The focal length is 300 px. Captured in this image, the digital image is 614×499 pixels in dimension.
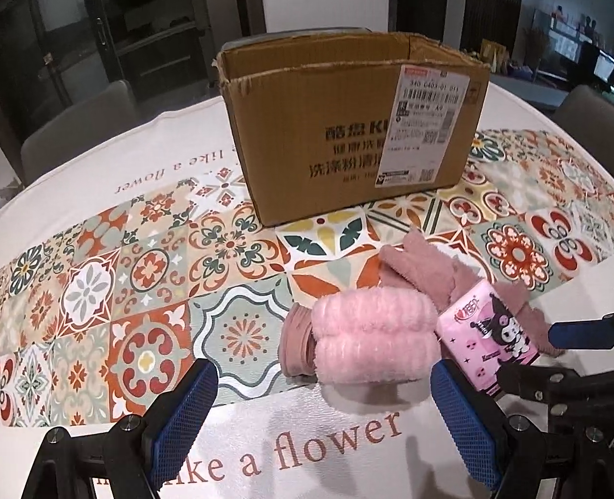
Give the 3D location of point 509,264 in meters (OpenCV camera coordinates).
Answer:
(0.195, 0.009, 0.240)

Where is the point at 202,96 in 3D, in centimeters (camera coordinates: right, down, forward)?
(-97.4, -143.3, 237.5)

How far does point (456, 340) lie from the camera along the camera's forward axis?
0.552 ft

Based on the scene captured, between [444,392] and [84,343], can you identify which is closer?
[444,392]

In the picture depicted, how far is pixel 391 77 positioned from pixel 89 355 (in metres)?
0.356

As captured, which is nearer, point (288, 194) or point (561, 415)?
point (561, 415)

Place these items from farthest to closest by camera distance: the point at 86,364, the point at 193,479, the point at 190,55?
the point at 190,55
the point at 86,364
the point at 193,479

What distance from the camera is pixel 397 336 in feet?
0.489

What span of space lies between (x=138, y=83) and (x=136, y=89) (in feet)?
0.235

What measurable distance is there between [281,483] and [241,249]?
0.202m

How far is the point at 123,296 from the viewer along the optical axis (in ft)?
0.839

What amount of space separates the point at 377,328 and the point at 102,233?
0.356m

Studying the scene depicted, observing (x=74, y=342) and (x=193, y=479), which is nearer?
(x=193, y=479)

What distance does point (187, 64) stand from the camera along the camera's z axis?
250.5 centimetres

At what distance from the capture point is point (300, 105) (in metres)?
0.198

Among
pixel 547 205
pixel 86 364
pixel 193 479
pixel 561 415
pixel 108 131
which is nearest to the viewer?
pixel 561 415

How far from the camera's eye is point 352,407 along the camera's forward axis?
18.0cm

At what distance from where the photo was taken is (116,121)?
537 millimetres

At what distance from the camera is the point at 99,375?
0.204 m

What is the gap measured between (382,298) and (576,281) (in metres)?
0.253

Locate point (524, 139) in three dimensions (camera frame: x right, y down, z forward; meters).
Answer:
(0.375, -0.208, 0.395)

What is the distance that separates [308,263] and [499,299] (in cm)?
15.8

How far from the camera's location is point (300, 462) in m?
0.158
